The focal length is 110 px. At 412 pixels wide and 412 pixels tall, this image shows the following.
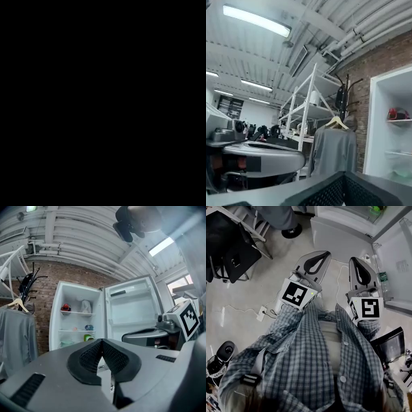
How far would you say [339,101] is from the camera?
3.484 ft

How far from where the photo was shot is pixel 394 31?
39.40 inches

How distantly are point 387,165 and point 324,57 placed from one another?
84.18 inches

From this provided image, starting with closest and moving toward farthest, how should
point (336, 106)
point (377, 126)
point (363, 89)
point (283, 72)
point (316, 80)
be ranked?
point (377, 126)
point (336, 106)
point (363, 89)
point (316, 80)
point (283, 72)

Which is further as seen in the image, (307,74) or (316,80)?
(307,74)

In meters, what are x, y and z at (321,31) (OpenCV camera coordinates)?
(0.160, -1.373, 1.888)

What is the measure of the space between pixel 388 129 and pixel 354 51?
4.952ft

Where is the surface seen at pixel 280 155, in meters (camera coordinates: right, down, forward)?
(-0.039, 0.064, 0.126)

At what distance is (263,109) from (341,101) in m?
4.92

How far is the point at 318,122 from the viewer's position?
2.27m

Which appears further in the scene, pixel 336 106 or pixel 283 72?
pixel 283 72

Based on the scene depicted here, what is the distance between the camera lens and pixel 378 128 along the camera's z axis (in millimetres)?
491

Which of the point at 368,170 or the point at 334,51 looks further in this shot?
the point at 334,51

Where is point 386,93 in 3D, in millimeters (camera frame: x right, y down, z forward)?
(507, -85, 583)

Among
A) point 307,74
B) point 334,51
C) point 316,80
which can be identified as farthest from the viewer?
point 307,74

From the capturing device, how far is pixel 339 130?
0.87m

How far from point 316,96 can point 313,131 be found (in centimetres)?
50.1

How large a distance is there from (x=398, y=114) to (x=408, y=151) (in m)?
0.36

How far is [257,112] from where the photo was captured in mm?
5152

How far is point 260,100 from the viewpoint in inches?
203.58

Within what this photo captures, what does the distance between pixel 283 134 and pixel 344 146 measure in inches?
65.55

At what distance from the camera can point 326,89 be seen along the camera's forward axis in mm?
1747

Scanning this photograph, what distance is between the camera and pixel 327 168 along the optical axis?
0.79 m
